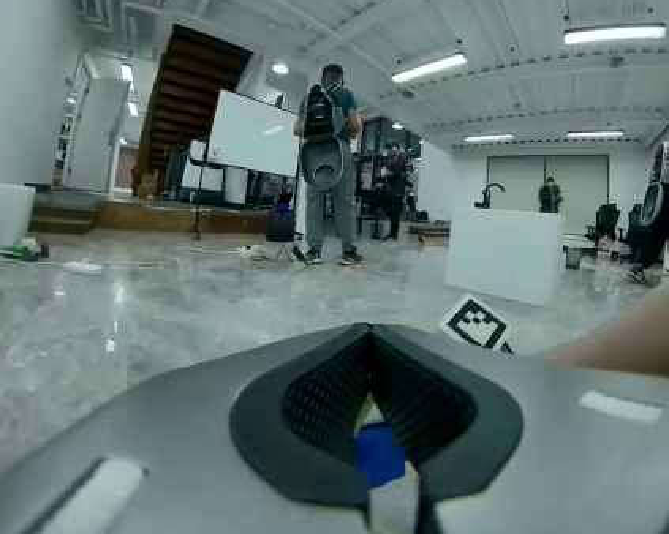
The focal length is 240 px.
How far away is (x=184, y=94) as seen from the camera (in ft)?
9.856

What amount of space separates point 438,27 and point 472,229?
105.02 inches

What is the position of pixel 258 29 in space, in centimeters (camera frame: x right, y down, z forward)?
(-120.1, -314.0, 221.3)

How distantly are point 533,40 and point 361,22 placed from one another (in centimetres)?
223.8

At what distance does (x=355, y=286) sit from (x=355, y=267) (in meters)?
0.489

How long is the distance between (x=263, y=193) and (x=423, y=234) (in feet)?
13.565

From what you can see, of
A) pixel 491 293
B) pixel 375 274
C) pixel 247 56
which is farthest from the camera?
pixel 247 56

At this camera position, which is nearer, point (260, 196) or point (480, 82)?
point (480, 82)

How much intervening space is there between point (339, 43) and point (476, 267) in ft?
10.421

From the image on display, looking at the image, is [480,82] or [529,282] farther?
[480,82]

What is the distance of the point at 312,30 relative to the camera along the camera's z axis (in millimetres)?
2239

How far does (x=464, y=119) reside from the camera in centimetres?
422.4

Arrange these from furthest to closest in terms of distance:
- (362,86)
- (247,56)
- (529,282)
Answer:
(362,86)
(247,56)
(529,282)

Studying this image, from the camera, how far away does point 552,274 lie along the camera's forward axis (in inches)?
42.24

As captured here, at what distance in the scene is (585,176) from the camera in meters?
3.700

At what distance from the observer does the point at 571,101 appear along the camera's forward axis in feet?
7.489

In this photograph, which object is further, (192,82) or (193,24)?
(192,82)

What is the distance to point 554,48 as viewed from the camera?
4.504 feet

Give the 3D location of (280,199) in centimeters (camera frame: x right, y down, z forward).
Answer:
(-141.0, -167.9, 591.3)

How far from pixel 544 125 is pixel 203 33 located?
6.453m

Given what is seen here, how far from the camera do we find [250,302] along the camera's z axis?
1.121 meters

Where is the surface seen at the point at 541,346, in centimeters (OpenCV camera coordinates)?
(79.5, 36.6, 74.4)

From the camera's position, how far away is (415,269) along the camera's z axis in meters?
2.054
